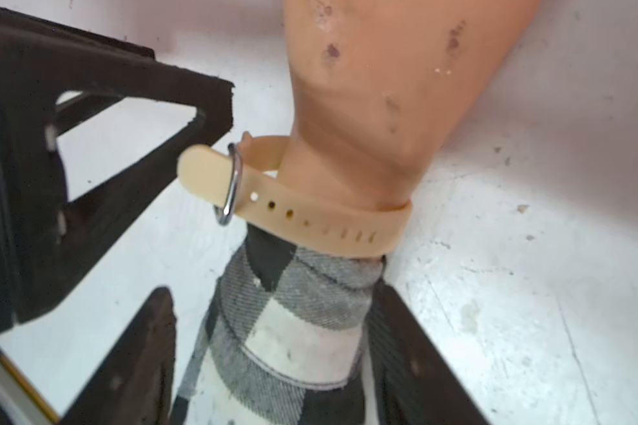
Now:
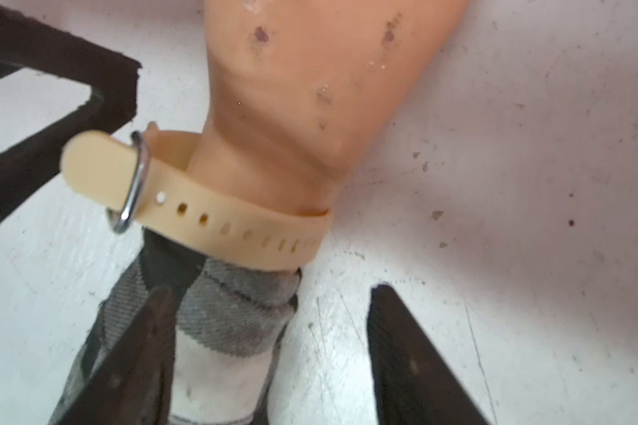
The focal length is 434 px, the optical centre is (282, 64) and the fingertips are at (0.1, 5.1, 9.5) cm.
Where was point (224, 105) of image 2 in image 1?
[306, 114]
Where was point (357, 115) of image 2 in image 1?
[426, 118]
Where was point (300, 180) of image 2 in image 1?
[377, 178]
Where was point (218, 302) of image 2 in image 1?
[309, 282]
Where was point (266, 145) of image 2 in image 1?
[344, 148]
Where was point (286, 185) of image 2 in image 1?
[364, 183]
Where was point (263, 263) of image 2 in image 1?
[344, 252]
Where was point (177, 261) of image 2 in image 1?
[274, 247]
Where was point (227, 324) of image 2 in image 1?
[318, 301]
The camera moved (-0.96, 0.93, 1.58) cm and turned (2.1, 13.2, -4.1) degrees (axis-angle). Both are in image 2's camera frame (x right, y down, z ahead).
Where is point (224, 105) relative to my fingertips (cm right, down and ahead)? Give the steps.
Match in image 1: (306, 114)
Lens distortion: small
With the camera's turn undone = (306, 114) rotated by (-2.1, -13.2, 4.1) degrees = (201, 129)
Parallax in y = 129 − 105 = 24 px
Pixels from centre = 129 − 64 = 65 px
Depth = (focal length × move down − pixels from centre × move ahead) ÷ parallax = (434 × 0.93 − 65 × 1.58) ÷ 24 = (403.62 − 102.7) ÷ 24 = 300.92 ÷ 24 = 12.5 cm
Right of the camera = (x − centre x) × depth ÷ focal length = (224 − 282) × 12.5 ÷ 434 = -1.7 cm
Down from the camera = (y − centre y) × depth ÷ focal length = (105 − 64) × 12.5 ÷ 434 = 1.2 cm
Offset = (right, down, depth) − fingertips = (-1.7, 1.2, 12.5) − (0.1, 5.1, 9.5) = (-1.8, -3.9, 3.0) cm
Between the fingers? no
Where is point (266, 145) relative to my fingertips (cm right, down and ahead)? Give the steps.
Match in image 1: (344, 148)
Lens distortion: small
With the camera's turn undone = (344, 148) rotated by (-2.1, -13.2, 4.1) degrees = (237, 165)
Parallax in x = 237 − 266 = -29 px
Pixels from centre = 237 − 282 = -45 px
Depth = (focal length × move right − pixels from centre × move ahead) ÷ parallax = (434 × (-0.96) − (-45) × 1.58) ÷ (-29) = (-416.64 − (-71.1)) ÷ (-29) = -345.54 ÷ (-29) = 11.9 cm
Right of the camera = (x − centre x) × depth ÷ focal length = (266 − 282) × 11.9 ÷ 434 = -0.4 cm
Down from the camera = (y − centre y) × depth ÷ focal length = (145 − 64) × 11.9 ÷ 434 = 2.2 cm
Offset = (right, down, depth) − fingertips = (-0.4, 2.2, 11.9) − (0.1, 5.1, 9.5) = (-0.5, -2.9, 2.4) cm
Between the fingers? no
